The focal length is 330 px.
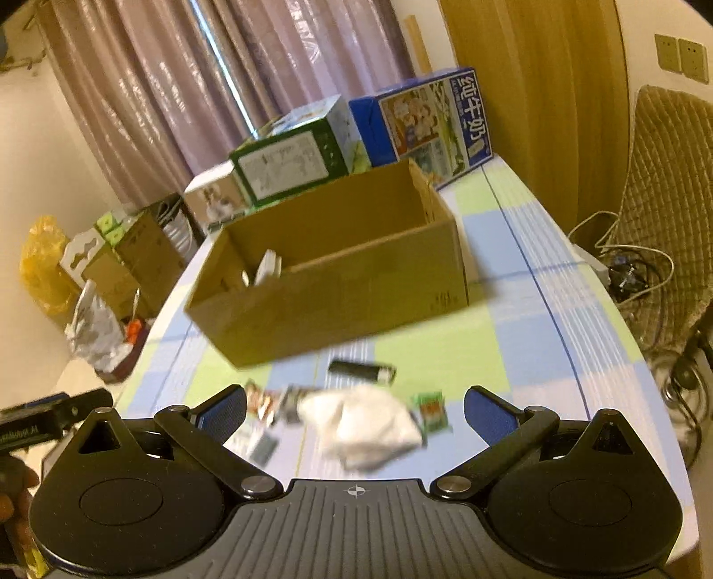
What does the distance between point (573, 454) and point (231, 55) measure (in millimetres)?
1721

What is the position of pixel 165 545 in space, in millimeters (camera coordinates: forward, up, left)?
(36, -37, 30)

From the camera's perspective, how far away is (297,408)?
32.2cm

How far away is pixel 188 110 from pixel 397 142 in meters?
1.405

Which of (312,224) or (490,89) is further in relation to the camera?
(490,89)

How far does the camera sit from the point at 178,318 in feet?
2.047

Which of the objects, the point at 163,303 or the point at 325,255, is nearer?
the point at 325,255

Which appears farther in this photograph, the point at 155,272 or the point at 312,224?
the point at 155,272

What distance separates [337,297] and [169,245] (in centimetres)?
144.1

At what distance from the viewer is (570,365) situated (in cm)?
30.0

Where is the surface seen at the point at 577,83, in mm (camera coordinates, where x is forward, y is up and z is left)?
(555, 568, -558)

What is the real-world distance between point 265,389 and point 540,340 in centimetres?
34.6

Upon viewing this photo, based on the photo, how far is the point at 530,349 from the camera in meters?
0.335

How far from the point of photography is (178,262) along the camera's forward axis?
1519 millimetres

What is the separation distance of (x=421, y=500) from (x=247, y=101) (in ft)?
5.514

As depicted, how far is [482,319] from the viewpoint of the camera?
38.9cm

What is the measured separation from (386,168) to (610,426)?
48.9 centimetres

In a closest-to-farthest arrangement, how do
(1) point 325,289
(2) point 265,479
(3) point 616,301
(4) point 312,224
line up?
(2) point 265,479 → (1) point 325,289 → (4) point 312,224 → (3) point 616,301

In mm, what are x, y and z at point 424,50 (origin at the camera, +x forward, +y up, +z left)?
(810, 818, -215)

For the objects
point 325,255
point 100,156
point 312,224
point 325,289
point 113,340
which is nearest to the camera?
point 325,289

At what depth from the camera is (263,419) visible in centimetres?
37.7

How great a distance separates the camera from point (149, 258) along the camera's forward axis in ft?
4.189

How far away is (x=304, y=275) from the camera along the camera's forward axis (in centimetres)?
35.2
